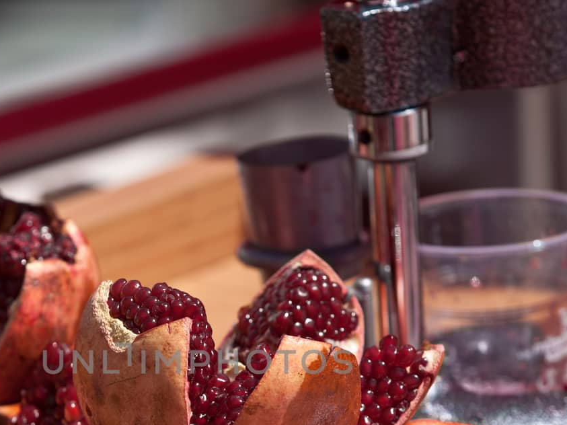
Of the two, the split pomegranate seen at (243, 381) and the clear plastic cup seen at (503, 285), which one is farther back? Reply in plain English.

Between the split pomegranate seen at (243, 381) and the clear plastic cup seen at (503, 285), the more distant from the lens is the clear plastic cup.

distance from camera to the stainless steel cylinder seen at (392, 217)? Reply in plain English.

In camera coordinates, the stainless steel cylinder seen at (392, 217) has a depth of 80.9 cm.

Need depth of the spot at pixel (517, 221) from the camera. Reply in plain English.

In this image, the depth of the spot at pixel (517, 221) is roughly 92.8 cm.

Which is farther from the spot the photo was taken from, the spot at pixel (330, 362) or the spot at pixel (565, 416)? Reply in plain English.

Comparing the spot at pixel (330, 362) with the spot at pixel (565, 416), the object at greater depth is the spot at pixel (565, 416).

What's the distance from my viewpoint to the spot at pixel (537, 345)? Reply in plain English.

The camera sees the spot at pixel (537, 345) at a depth of 89.5 cm.

